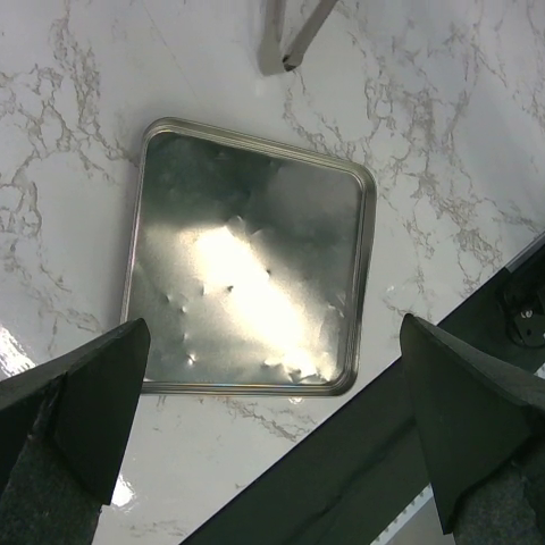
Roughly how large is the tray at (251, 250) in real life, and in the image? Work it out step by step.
True size ≈ 18.8 cm
Opposite edges: (233, 393), (262, 140)
Apparent size = √((262 - 233)² + (393 - 140)²) = 255 px
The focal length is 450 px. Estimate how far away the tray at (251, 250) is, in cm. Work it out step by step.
Distance = focal length × true size / apparent size = 450 × 18.8 / 255 = 33.2 cm
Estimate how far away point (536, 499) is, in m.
0.073
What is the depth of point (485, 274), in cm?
42.6
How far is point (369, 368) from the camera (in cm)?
37.5
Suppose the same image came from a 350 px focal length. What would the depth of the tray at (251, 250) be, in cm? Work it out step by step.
Distance = focal length × true size / apparent size = 350 × 18.8 / 255 = 25.8 cm
